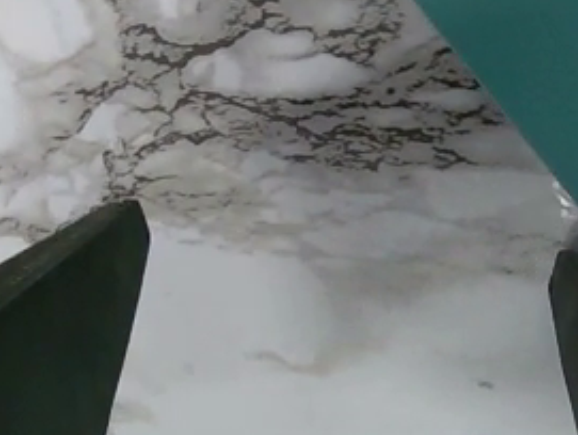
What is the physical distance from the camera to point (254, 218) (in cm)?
18.2

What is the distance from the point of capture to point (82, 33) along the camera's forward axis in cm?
18.3

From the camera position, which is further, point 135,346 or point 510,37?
point 135,346

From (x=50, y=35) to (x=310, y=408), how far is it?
104 mm

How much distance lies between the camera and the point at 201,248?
19.5 cm

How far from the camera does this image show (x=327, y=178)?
0.167 m

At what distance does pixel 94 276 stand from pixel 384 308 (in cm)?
6.4

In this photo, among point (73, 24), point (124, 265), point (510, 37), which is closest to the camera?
point (510, 37)

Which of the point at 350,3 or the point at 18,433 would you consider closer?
the point at 18,433

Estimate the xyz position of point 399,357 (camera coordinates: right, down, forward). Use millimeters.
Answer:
(24, 30, 179)

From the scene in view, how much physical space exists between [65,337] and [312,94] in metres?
0.065

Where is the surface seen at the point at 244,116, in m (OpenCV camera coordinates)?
(-0.009, -0.021, 0.170)

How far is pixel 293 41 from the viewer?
0.156 metres

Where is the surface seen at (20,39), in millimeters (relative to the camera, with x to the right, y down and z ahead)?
(-61, -41, 193)

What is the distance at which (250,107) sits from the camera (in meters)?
0.169

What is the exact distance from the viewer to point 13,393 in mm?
108

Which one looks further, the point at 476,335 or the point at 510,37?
the point at 476,335

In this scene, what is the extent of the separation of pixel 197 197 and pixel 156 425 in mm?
80

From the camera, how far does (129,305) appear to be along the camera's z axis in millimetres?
161

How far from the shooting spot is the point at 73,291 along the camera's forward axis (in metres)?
0.130

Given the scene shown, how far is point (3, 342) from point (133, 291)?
0.194 ft

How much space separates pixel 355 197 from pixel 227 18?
0.141 feet

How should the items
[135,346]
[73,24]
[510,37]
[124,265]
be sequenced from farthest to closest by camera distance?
[135,346]
[73,24]
[124,265]
[510,37]
